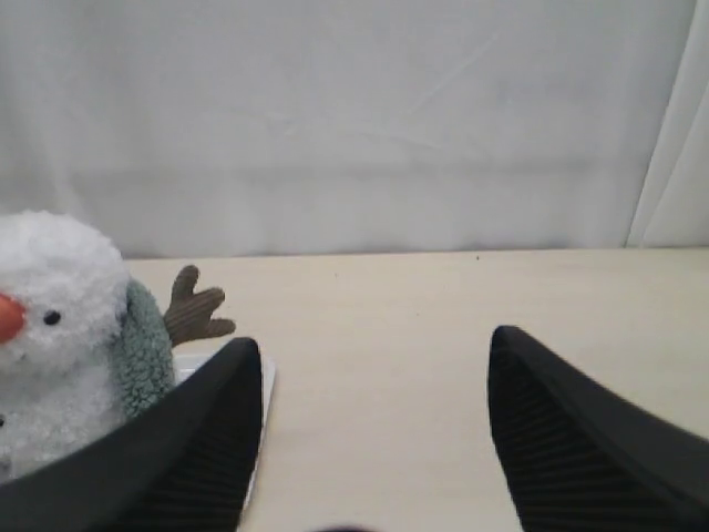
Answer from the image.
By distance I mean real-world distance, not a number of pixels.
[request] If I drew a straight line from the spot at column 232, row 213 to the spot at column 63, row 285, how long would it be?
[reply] The distance from the spot at column 232, row 213 to the spot at column 63, row 285 is 41.7 cm.
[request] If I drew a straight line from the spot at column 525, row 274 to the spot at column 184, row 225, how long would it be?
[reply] The distance from the spot at column 525, row 274 to the spot at column 184, row 225 is 44.6 cm.
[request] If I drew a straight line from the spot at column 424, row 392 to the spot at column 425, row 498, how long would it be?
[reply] The distance from the spot at column 424, row 392 to the spot at column 425, row 498 is 10.8 cm.
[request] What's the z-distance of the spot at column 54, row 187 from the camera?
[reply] In camera coordinates, the spot at column 54, row 187 has a depth of 71.2 cm.
